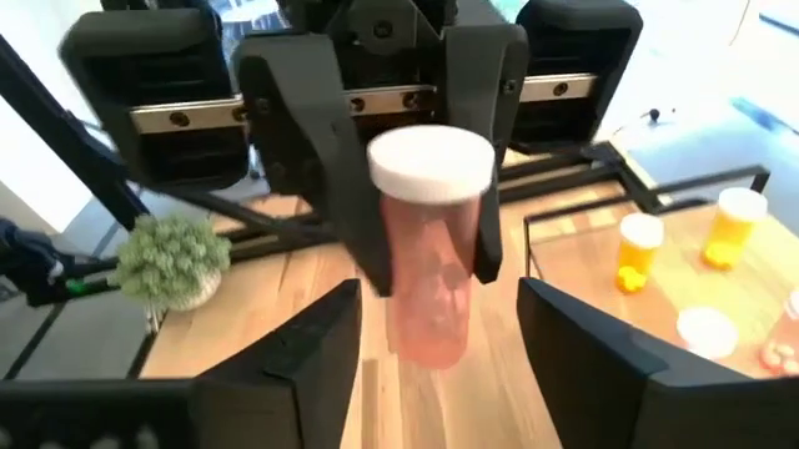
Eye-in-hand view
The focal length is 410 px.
Query: Robot, how far are your fingertips from the translucent pink bottle at (431, 160) (cm)?
Result: 3.9 cm.
